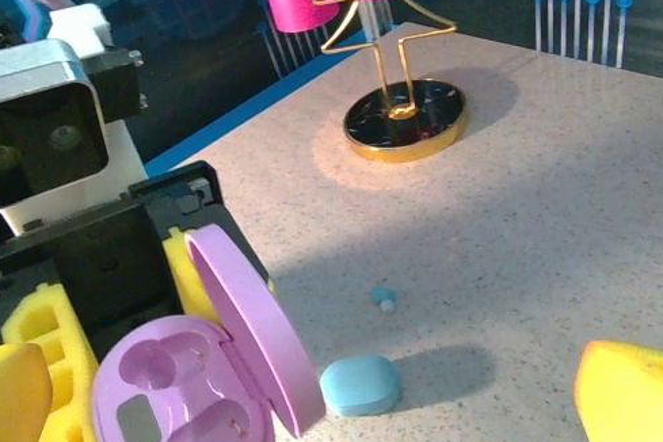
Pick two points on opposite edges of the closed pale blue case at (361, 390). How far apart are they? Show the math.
True size ≈ 4.3 cm
Edges: (357, 355), (364, 415)
Size in pixels = √((364 - 357)² + (415 - 355)²) = 60 px
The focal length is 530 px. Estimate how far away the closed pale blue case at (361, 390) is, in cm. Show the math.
Depth = focal length × true size / size in pixels = 530 × 4.3 / 60 = 38.0 cm
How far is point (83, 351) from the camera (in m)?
0.150
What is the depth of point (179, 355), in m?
0.149
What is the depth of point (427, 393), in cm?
40.0
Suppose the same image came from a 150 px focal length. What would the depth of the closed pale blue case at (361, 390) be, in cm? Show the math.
Depth = focal length × true size / size in pixels = 150 × 4.3 / 60 = 10.8 cm
